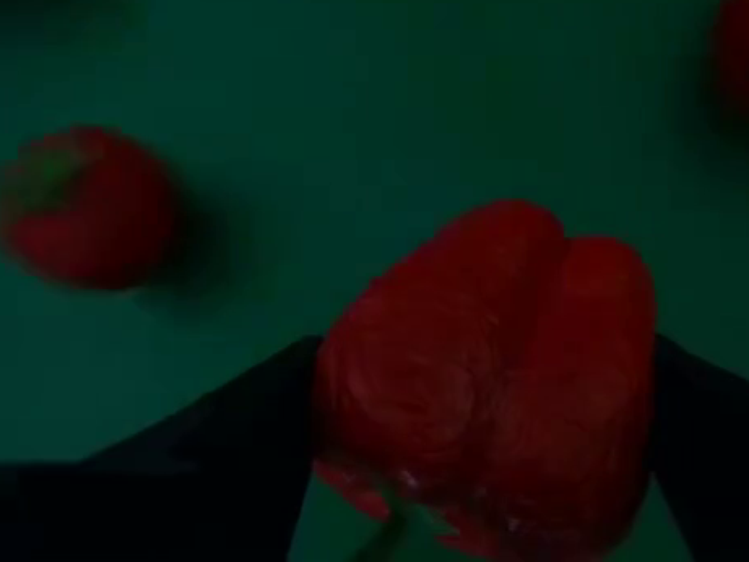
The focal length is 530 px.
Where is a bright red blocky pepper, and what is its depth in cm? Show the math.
Location: (483, 385)
Opposite edges: (316, 373), (651, 386)
Span in the image = √((651 − 316)² + (386 − 373)²) = 335 px
True span ≈ 5.8 cm
Distance from the camera = focal length × true span ÷ span in the image = 530 × 5.8 ÷ 335 = 9.2 cm
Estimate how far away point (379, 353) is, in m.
0.086
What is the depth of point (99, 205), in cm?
19.2
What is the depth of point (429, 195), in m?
0.219
